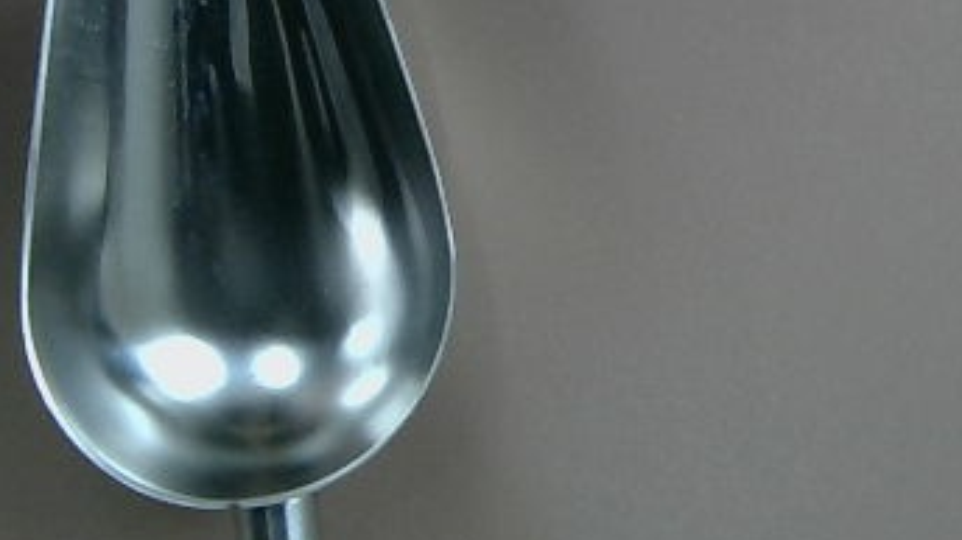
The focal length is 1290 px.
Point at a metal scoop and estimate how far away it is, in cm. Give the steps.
Location: (239, 242)
Edge pixels: (26, 313), (448, 313)
Size in pixels = 448 - 26 = 422 px
Physical size ≈ 9.6 cm
Depth = focal length · physical size / size in pixels = 1290 · 9.6 / 422 = 29.3 cm
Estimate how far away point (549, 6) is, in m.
0.329
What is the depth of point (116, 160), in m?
0.298
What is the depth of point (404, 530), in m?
0.338
